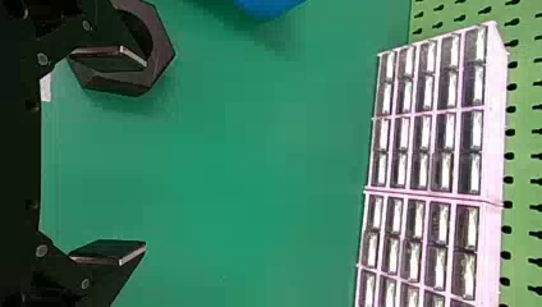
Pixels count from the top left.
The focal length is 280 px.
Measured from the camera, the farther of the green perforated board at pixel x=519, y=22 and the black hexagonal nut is the green perforated board.
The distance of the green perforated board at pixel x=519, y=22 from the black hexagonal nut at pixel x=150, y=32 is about 0.752 metres.
